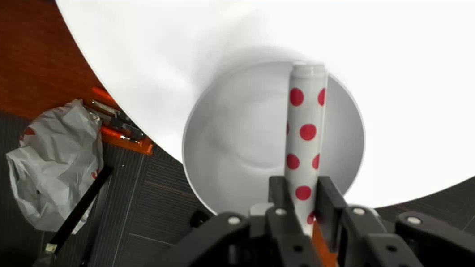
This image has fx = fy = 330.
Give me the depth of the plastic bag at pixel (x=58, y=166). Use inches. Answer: 35.3 inches
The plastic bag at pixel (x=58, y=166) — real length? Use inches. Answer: 13.8 inches
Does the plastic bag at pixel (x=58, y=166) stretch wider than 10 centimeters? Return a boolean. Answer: True
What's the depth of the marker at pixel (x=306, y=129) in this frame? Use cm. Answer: 15.2 centimeters
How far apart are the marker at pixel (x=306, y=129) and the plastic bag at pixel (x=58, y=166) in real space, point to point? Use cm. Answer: 91.2 centimeters
